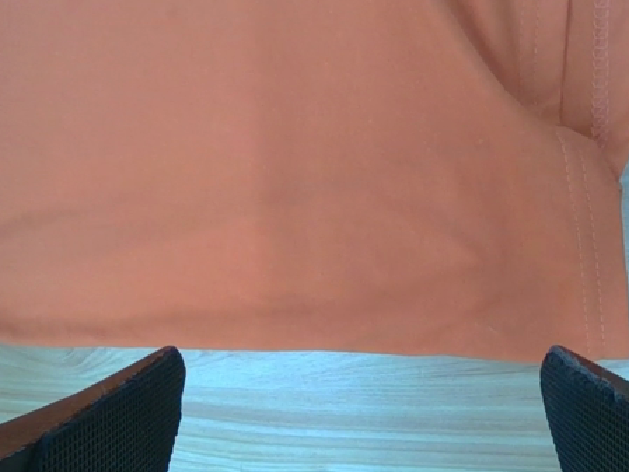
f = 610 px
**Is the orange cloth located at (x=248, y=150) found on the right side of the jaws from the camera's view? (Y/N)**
N

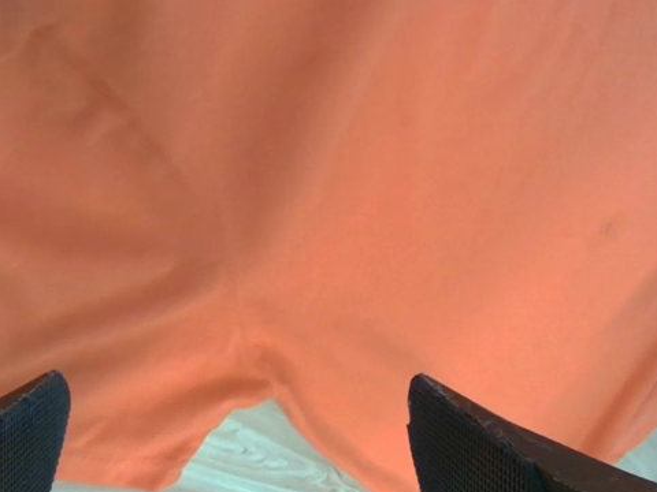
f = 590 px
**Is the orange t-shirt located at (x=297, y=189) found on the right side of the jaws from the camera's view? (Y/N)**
Y

